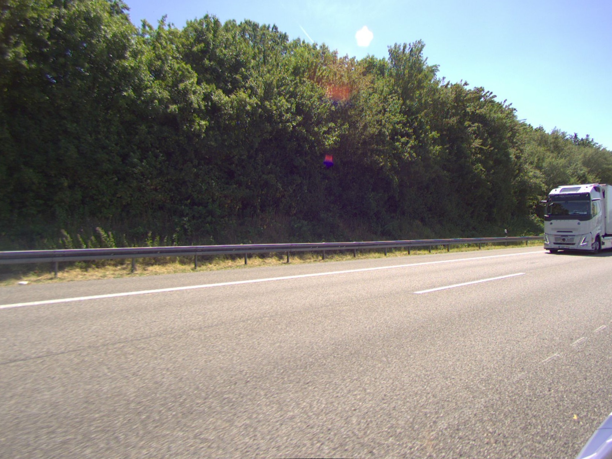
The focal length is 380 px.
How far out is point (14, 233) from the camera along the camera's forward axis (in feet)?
43.0

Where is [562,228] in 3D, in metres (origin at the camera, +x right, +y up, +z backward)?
(14.79, 0.03, -21.40)

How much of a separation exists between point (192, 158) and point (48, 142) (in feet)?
17.8

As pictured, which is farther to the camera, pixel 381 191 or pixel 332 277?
pixel 381 191

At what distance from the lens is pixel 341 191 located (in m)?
23.5

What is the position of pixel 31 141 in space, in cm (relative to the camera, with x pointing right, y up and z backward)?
(-979, 303, -1385)

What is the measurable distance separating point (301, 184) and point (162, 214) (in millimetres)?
7642

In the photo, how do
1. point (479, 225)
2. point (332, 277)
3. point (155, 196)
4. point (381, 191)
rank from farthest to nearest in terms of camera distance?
1. point (479, 225)
2. point (381, 191)
3. point (155, 196)
4. point (332, 277)

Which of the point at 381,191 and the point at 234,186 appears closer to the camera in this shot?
the point at 234,186

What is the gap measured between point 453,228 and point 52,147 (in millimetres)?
26844

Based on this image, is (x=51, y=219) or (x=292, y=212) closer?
(x=51, y=219)

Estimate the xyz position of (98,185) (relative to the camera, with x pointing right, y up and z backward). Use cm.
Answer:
(-819, 168, -1529)

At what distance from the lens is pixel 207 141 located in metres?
17.2

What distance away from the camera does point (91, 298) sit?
7.69 m

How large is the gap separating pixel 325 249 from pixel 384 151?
9.74 meters

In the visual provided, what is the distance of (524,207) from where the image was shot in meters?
41.8

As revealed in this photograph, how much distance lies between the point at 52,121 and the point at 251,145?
8.56 m

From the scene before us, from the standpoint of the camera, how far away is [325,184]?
21886 mm

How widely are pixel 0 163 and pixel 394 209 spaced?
76.4 feet

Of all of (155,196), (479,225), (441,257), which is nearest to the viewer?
(155,196)

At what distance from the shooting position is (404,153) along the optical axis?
82.2 feet

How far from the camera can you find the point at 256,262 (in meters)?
15.2

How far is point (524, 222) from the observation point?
125 ft
